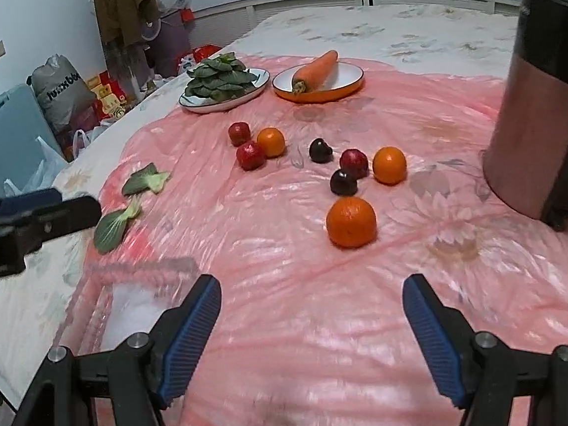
What's the orange at (349, 218)'s width? Tell me briefly.
Answer: About 4.3 cm, judging by the image.
ok so the orange at (349, 218) and the apple at (352, 160), which one is further away from the camera in this shot
Answer in a sentence.
Answer: The more distant is the apple.
need distance the orange at (349, 218) to the apple at (352, 160)
Answer in a sentence.
Answer: It's about 9.9 cm.
